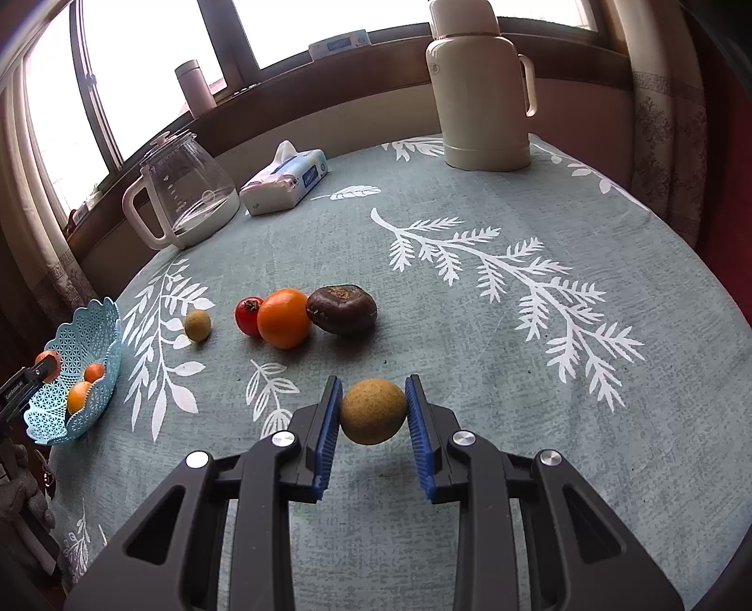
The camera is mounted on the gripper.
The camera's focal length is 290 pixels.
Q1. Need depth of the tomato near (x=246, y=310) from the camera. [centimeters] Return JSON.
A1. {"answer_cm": 19.6}

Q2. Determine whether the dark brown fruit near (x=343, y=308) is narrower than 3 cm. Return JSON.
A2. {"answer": false}

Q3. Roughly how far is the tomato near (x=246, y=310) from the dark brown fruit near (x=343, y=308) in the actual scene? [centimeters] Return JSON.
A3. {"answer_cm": 7.9}

